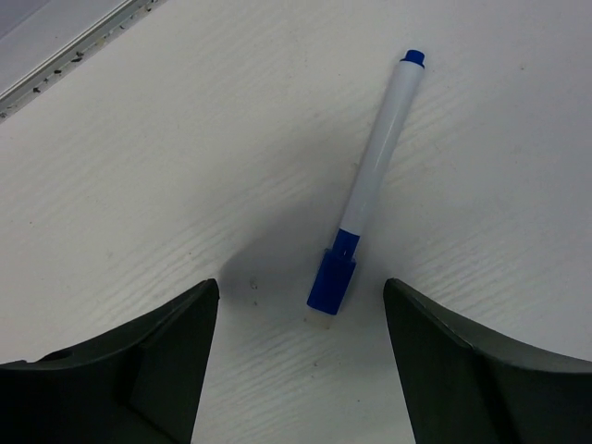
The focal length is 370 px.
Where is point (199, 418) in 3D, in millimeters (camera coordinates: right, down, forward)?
(-47, 87, 164)

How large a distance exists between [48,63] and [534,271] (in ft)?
0.715

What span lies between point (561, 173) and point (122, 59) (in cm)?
18.4

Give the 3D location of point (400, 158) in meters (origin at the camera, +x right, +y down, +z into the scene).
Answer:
(0.039, -0.028, 0.147)

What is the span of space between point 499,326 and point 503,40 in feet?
0.376

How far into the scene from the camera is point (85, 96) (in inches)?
5.95

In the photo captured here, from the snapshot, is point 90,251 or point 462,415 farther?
point 90,251

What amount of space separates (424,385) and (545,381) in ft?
0.179

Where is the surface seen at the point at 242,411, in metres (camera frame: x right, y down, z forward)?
(-0.027, 0.082, 0.162)

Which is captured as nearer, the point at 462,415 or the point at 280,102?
the point at 462,415

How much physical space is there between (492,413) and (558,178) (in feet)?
0.377

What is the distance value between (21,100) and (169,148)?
6.8 cm

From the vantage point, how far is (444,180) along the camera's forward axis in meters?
0.146

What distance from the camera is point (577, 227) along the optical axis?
0.145 m

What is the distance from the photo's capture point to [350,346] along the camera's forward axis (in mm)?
156

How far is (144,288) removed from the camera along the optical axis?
0.159 m

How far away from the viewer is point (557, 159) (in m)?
0.143

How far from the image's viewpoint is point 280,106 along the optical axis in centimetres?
14.7

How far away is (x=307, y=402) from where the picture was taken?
16.0 cm

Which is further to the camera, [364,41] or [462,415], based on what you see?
[364,41]

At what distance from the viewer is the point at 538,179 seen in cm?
14.4
